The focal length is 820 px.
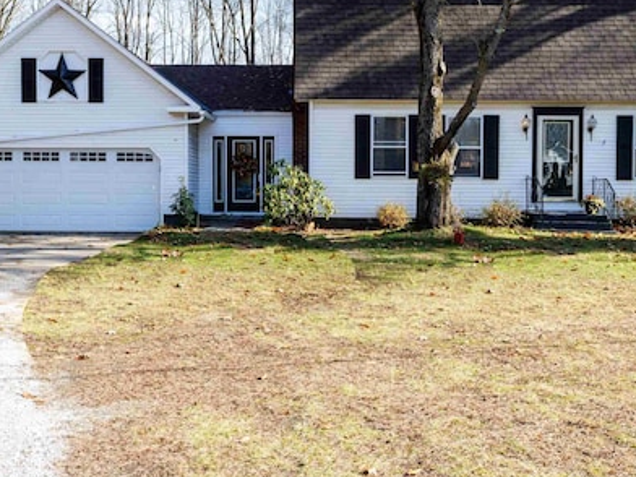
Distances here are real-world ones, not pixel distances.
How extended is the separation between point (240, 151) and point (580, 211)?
875cm

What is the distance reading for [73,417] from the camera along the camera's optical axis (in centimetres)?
550

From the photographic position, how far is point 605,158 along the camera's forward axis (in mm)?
19088

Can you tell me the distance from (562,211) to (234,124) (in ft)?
28.1

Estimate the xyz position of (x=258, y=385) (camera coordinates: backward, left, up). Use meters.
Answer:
(-6.24, 0.45, -1.11)

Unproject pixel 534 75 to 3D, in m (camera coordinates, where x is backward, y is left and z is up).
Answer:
(-19.06, -5.07, 3.82)

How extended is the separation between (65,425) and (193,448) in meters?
1.00

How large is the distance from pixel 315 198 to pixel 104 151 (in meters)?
5.31

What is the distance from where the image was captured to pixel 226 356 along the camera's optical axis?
23.6ft

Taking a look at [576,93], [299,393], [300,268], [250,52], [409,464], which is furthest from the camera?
[250,52]

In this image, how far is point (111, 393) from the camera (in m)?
6.08

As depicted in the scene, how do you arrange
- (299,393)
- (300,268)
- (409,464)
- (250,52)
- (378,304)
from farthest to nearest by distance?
1. (250,52)
2. (300,268)
3. (378,304)
4. (299,393)
5. (409,464)

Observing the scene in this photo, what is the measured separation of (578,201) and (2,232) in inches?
530

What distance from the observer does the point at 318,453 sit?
15.7 feet

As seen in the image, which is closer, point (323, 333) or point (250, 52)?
point (323, 333)

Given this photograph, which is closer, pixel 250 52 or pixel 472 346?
pixel 472 346

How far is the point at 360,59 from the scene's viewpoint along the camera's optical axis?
761 inches

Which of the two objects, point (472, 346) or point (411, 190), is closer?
point (472, 346)

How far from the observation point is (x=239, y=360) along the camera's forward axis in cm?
701

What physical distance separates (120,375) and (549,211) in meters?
14.4

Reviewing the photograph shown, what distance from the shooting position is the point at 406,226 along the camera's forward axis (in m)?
17.6

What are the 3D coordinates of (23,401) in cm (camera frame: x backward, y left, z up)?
(-584, 208, -115)

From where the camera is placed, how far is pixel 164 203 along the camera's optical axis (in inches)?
756
